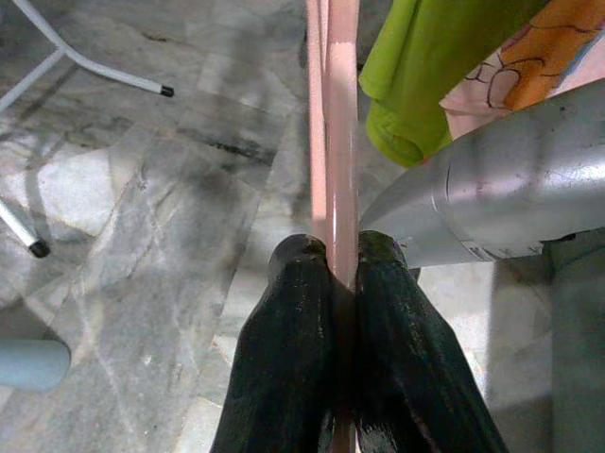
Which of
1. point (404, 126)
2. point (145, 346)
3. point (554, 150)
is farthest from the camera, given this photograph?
point (145, 346)

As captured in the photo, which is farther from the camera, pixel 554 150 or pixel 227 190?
pixel 227 190

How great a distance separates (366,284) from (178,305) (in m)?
0.755

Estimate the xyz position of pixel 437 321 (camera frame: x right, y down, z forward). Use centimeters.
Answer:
(2.2, 1.6, 6.4)

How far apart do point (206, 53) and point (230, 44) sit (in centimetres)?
7.4

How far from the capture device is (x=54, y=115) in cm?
93.2

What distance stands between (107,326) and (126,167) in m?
0.363

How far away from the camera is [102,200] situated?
846 mm

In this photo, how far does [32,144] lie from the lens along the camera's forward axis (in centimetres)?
89.4

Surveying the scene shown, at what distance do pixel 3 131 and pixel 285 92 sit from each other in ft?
2.246

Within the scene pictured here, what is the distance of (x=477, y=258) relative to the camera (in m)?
0.300

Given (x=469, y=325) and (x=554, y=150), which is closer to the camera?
(x=554, y=150)

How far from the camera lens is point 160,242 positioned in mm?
815

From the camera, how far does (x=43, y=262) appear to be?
30.72 inches

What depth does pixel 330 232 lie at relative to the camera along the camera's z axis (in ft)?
0.252

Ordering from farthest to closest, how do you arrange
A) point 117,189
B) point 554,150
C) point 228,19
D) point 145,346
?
1. point 228,19
2. point 117,189
3. point 145,346
4. point 554,150

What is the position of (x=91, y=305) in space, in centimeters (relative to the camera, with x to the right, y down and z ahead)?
(-42.2, 15.5, 75.1)

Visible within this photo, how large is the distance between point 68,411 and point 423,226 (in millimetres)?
708

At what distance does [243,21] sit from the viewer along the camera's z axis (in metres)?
1.131

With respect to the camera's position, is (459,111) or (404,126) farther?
(404,126)

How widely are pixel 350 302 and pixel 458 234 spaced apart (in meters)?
0.238

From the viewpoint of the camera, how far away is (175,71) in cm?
102.3

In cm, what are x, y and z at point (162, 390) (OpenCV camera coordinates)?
(-26.2, 29.9, 69.6)
